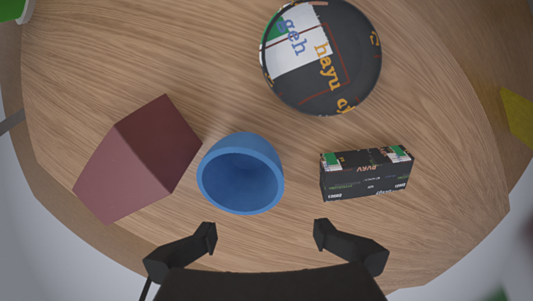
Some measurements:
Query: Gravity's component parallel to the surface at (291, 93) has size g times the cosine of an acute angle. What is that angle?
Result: approximately 58 degrees
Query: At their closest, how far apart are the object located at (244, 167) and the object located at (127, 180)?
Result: approximately 1.1 centimeters
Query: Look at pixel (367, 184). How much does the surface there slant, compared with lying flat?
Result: approximately 0 degrees
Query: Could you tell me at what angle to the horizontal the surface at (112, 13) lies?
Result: approximately 0 degrees
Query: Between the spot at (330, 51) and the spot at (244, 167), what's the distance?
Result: approximately 13.9 centimeters
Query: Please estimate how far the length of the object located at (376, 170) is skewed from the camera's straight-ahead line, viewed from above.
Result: approximately 77 degrees
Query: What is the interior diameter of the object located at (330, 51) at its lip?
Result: approximately 9.6 centimeters
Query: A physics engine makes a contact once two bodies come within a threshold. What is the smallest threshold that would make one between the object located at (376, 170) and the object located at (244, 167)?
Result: approximately 3.8 centimeters
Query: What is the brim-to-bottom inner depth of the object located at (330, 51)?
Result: approximately 1.4 centimeters
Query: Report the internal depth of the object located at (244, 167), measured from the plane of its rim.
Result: approximately 4.8 centimeters
